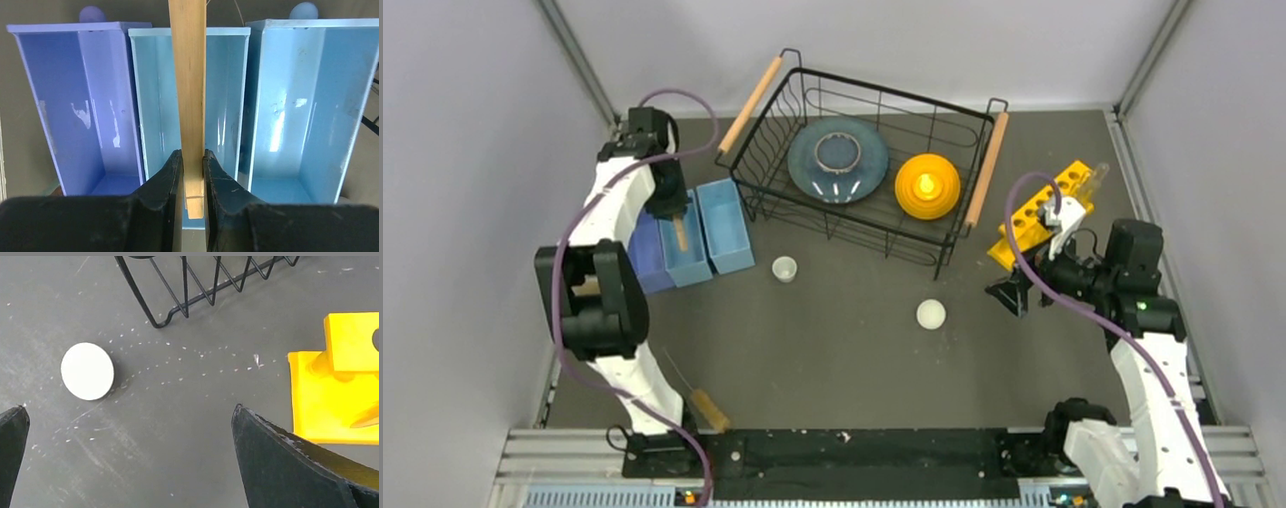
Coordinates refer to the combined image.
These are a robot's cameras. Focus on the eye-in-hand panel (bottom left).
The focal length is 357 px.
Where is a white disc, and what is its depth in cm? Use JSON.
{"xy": [87, 372], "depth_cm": 32.4}
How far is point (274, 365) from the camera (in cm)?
31.5
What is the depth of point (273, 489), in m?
0.106
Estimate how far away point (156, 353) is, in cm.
33.5
